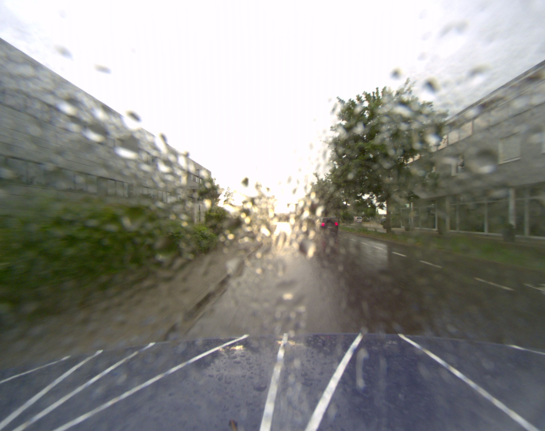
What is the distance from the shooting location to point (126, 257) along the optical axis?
487cm

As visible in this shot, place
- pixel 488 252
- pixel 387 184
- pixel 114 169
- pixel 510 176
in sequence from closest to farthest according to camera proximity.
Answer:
pixel 488 252
pixel 510 176
pixel 387 184
pixel 114 169

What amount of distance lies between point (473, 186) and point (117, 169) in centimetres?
2889

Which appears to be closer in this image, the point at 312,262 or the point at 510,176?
the point at 312,262

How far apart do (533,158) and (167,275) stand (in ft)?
57.4

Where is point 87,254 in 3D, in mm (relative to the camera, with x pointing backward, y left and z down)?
(-4185, 3272, 698)

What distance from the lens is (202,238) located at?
942 cm

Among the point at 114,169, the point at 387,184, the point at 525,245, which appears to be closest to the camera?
the point at 525,245

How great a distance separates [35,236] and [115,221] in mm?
1360

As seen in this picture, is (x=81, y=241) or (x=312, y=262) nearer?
(x=81, y=241)

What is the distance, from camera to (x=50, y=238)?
3.78 metres

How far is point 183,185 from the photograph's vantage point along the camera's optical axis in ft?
114

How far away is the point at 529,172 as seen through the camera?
10.7 metres

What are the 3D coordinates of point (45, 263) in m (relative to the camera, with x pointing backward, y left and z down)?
(-3.59, 3.40, 0.73)

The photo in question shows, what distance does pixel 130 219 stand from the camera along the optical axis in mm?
5500

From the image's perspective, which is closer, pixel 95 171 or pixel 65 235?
pixel 65 235

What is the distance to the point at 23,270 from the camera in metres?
3.57

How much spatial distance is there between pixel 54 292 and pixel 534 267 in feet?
37.2

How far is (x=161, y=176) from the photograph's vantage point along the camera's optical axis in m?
28.9

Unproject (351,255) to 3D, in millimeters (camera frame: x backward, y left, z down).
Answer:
(-10011, -3685, 1824)

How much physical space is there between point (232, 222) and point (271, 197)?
152 ft

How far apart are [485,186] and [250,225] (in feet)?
58.6

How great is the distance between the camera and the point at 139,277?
568 centimetres
